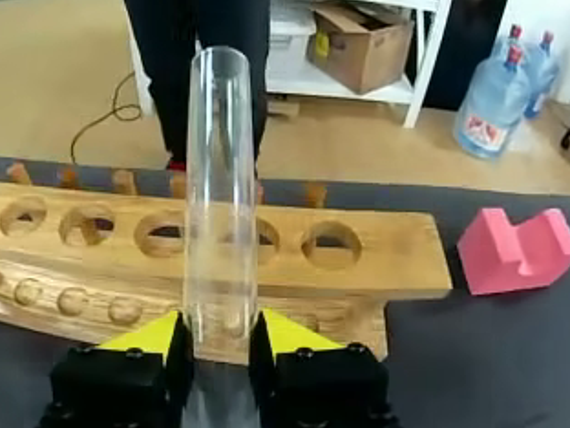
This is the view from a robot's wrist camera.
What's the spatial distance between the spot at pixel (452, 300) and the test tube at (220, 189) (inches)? roughly 7.2 inches
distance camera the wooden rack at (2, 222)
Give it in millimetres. roughly 126 millimetres
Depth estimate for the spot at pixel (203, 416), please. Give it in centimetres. roughly 9.3 centimetres
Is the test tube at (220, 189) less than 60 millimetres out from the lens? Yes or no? no
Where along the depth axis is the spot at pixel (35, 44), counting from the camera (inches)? roughly 72.7 inches
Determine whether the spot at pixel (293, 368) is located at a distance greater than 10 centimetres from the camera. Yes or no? no
